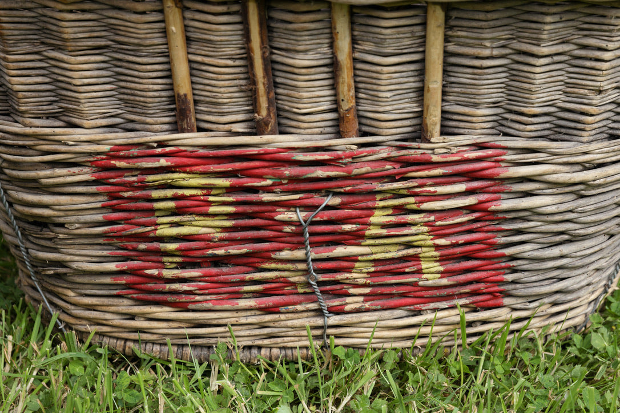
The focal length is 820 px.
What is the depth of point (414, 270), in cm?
89.4
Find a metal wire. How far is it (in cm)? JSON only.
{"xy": [311, 267], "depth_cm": 88.0}
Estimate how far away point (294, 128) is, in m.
0.848
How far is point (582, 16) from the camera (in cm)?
79.7
